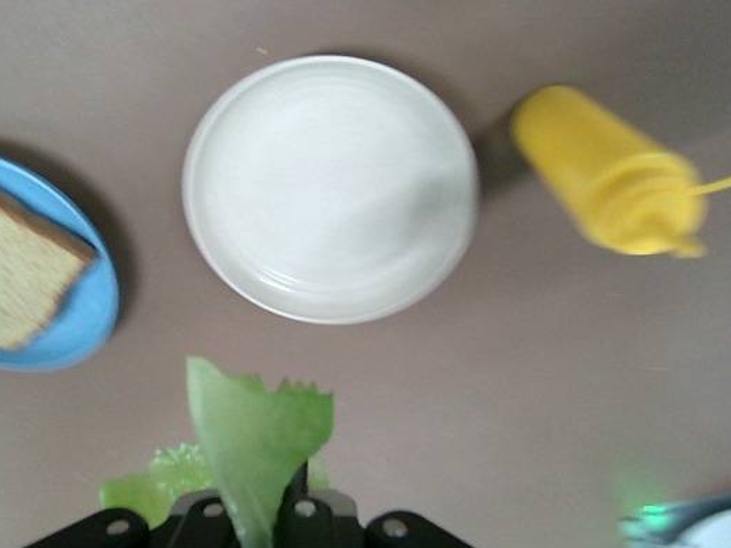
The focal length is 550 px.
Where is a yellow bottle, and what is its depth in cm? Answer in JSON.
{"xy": [631, 196], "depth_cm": 23.1}
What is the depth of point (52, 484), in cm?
59.5
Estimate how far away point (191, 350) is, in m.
0.484
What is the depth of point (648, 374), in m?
0.471
